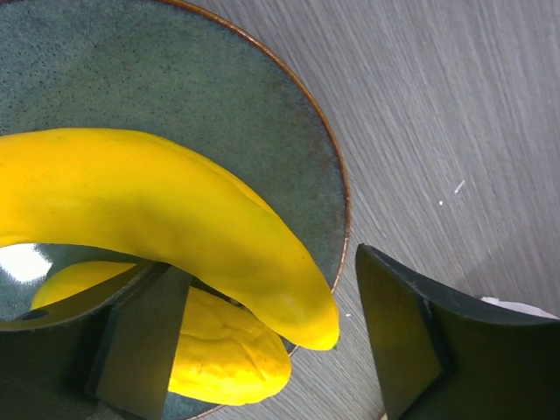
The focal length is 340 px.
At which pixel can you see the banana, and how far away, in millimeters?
[176, 211], 116 millimeters

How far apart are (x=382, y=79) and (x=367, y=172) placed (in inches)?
2.12

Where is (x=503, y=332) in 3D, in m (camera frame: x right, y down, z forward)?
(0.035, 0.019, 0.053)

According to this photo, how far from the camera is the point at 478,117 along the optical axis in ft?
0.736

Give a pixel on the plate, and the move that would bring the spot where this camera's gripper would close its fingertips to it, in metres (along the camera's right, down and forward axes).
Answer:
[220, 87], offset (-0.023, -0.073, 0.002)

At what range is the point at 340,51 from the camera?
18.1 centimetres

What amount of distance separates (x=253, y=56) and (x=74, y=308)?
0.116 m

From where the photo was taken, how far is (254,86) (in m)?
0.152

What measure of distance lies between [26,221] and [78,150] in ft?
0.091

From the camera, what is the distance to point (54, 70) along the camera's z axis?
130 millimetres

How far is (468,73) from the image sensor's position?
21.2cm

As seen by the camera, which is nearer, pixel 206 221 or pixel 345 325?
pixel 206 221

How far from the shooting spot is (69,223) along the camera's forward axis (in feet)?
0.363

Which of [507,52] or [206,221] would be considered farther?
[507,52]

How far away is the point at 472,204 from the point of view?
0.808 ft

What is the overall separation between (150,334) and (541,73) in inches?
11.14

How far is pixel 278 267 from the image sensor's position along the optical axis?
130 mm

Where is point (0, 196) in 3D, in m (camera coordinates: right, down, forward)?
(-0.084, -0.005, 0.102)

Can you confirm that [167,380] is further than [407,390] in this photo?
Yes
